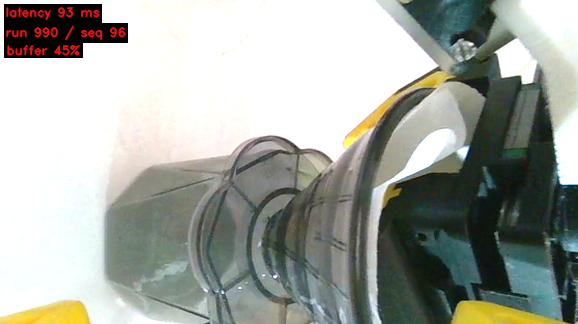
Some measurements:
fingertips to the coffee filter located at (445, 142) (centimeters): 5.4 to the right, 2.6 up, 4.7 forward
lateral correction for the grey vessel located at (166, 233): left
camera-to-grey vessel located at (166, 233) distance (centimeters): 17.7
